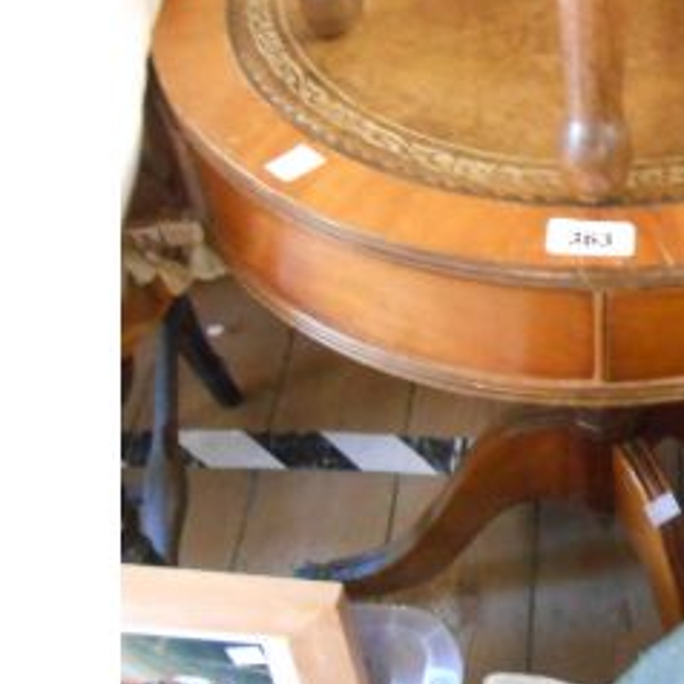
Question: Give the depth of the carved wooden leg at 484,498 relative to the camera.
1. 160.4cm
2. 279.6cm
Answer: 1. 160.4cm

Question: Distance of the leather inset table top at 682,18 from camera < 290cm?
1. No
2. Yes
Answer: 2. Yes

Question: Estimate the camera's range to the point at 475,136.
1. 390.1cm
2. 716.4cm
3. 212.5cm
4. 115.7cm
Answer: 4. 115.7cm

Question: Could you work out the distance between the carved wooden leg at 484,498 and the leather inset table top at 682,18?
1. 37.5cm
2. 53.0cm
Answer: 2. 53.0cm

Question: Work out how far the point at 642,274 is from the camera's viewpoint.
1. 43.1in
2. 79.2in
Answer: 1. 43.1in

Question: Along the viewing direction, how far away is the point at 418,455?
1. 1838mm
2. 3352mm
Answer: 1. 1838mm

